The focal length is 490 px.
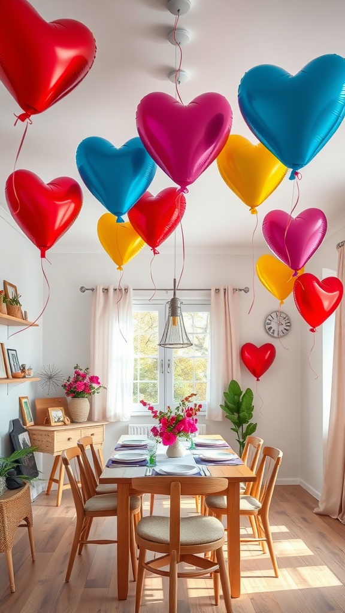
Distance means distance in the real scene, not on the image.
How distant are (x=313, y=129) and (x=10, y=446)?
3798mm

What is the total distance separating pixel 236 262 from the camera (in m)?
5.89

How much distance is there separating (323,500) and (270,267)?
2.30 m

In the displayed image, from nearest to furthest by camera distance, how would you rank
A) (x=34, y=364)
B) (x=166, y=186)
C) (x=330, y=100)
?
(x=330, y=100)
(x=166, y=186)
(x=34, y=364)

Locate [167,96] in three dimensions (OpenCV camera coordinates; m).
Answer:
(-0.02, -0.84, 1.96)

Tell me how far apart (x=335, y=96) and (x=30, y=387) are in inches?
174

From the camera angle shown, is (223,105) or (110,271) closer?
(223,105)

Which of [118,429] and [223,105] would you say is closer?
[223,105]

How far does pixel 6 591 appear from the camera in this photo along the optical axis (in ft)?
9.79

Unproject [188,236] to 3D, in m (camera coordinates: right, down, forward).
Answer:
(0.18, -0.76, 5.36)

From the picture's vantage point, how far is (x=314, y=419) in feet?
17.3

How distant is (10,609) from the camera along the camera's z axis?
9.08 feet

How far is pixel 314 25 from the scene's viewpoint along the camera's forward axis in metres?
2.07

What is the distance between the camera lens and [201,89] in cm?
257

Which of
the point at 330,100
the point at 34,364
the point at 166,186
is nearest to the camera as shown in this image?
the point at 330,100

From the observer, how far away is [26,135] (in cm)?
299

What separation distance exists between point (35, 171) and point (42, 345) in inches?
100

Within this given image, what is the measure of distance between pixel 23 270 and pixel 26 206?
2.81 metres

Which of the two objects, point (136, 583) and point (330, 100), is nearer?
point (330, 100)

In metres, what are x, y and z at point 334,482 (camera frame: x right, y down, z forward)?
(1.47, 1.60, 4.46)

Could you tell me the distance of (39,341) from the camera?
18.5ft

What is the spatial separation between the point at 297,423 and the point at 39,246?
4.24m

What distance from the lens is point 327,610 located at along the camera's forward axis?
108 inches
